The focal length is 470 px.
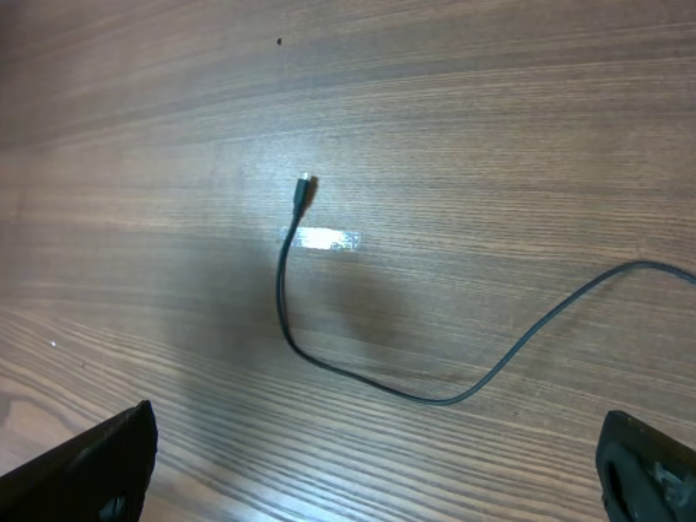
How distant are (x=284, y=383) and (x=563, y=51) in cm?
35.6

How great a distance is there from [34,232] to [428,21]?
58.3 centimetres

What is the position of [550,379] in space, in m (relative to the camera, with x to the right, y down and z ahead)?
(0.140, 0.082, 0.317)

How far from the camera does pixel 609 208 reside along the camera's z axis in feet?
1.03

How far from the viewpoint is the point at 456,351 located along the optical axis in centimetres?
35.3

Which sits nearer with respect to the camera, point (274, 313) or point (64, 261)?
point (274, 313)

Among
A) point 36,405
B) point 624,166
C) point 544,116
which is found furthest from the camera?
point 36,405

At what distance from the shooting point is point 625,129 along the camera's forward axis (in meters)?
0.32

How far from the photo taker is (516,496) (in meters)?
0.32

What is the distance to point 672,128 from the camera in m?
0.30

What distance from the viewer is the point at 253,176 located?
1.578 feet

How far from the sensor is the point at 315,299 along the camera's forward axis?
0.42m

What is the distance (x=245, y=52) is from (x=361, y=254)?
10.81 inches

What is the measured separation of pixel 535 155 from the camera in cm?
34.5

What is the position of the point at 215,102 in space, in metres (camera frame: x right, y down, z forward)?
(-0.145, -0.175, 0.526)

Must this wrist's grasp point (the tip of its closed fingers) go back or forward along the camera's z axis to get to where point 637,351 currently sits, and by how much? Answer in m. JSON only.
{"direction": "forward", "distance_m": 0.199}

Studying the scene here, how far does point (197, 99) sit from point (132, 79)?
13.2 cm

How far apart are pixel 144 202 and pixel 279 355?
0.865 feet

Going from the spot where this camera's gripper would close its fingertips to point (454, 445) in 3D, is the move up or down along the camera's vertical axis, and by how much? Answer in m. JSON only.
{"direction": "down", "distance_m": 0.102}

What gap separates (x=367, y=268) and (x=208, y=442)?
23.2cm

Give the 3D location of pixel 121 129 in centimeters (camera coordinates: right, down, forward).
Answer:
(-28.2, -16.4, 60.1)

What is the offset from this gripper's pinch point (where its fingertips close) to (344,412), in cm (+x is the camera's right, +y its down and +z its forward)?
(-0.8, 9.1, 29.7)

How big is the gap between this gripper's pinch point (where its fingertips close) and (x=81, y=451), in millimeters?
51

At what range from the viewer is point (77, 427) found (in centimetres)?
55.4

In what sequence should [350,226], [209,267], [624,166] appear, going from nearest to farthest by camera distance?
[624,166] < [350,226] < [209,267]

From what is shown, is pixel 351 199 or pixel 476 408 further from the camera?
pixel 351 199

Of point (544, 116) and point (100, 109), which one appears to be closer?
point (544, 116)
